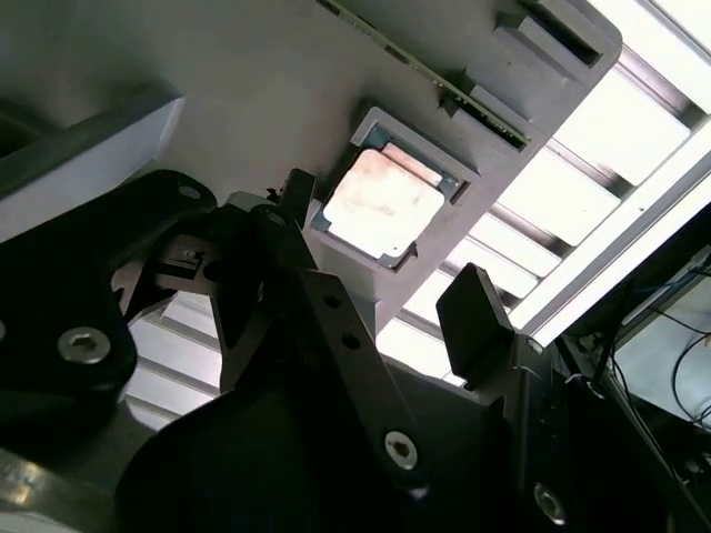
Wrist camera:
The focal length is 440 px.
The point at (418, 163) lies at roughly 186 millimeters from the camera.
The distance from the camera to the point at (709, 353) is 1194 millimeters.
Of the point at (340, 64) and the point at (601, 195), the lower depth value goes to the point at (340, 64).
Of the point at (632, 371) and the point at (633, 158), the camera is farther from the point at (632, 371).
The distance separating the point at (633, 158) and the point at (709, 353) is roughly 1336 millimeters.
